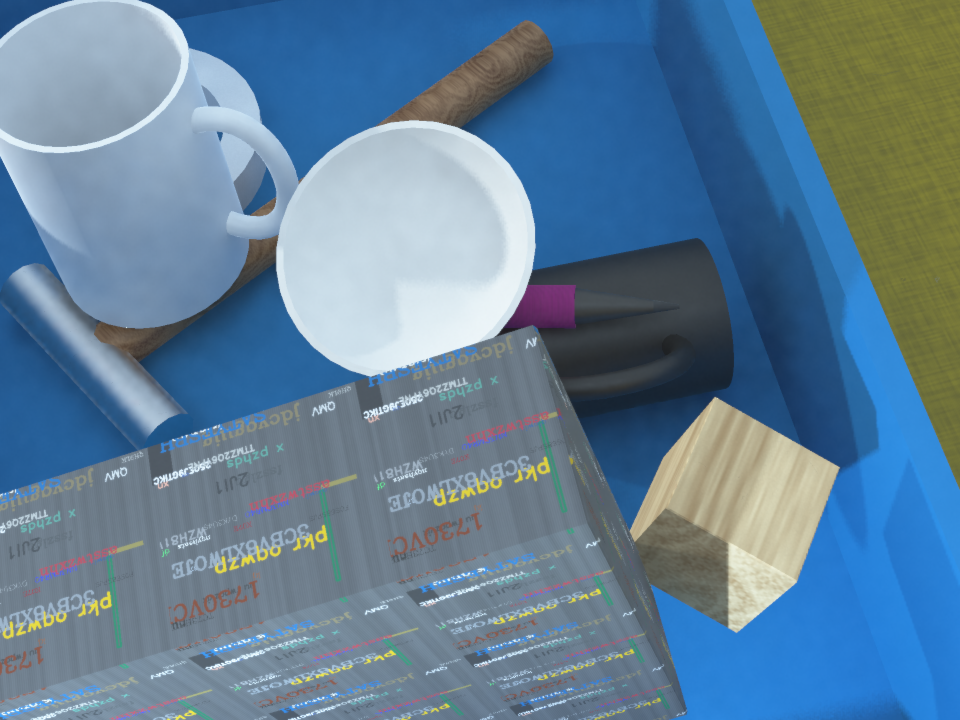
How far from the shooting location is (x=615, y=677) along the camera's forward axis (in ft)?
1.658

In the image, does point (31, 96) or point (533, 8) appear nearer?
point (31, 96)

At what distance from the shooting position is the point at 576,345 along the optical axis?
664 millimetres

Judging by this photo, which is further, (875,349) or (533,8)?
(533,8)

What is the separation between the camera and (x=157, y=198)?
0.652 metres

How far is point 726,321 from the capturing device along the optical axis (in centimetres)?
67.0

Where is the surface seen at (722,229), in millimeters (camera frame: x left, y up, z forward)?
(-115, 62, 765)

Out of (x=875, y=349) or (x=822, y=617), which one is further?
(x=822, y=617)

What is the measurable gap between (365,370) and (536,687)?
0.172 metres

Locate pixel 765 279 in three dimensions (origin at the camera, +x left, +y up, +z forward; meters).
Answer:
(-0.125, 0.035, 0.709)

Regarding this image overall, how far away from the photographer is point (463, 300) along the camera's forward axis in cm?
64.1

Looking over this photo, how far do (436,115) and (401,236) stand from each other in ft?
0.475

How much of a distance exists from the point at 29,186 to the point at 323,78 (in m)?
0.219

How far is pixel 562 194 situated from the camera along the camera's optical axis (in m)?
0.781

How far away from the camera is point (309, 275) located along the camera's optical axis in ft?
2.128

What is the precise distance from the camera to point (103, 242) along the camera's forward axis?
663 mm

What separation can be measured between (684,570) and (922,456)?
0.304 feet
